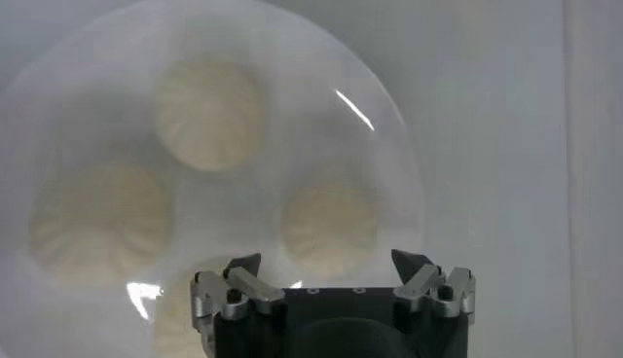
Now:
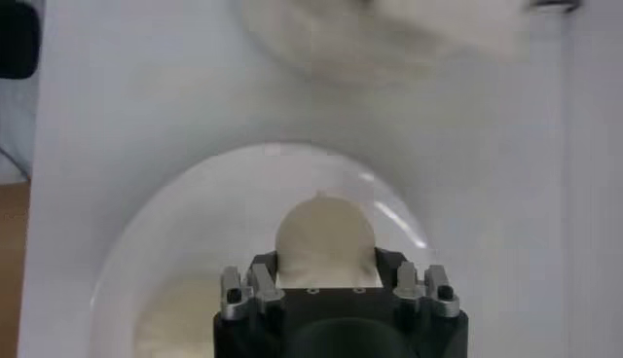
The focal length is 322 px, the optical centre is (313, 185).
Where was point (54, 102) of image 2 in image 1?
out of view
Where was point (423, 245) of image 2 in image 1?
[375, 127]
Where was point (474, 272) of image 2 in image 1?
[432, 162]
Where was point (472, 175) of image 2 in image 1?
[425, 59]
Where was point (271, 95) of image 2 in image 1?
out of view
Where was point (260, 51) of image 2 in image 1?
out of view
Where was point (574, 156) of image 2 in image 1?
[531, 44]
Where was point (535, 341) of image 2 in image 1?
[500, 235]
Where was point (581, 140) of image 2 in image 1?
[537, 28]
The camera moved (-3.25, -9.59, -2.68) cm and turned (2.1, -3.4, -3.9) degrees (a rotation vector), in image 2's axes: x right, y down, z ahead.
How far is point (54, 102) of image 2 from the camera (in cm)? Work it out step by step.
In image 1: out of view, so can't triangulate
Depth: about 24.8 cm
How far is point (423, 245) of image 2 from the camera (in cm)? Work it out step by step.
In image 1: (375, 127)
Lens distortion: small
Without the rotation = (375, 127) rotated by (-2.1, 3.4, 3.9) degrees = (398, 143)
Shift in y = 143 - 245 = -102 px
Pixels from centre = 143 - 185 = -42 px
Depth = (focal length * move down - pixels from centre * move ahead) / shift = (322 * (-9.59) - (-42) * (-2.68)) / (-102) = (-3087.98 - 112.56) / (-102) = -3200.54 / (-102) = 31.4 cm
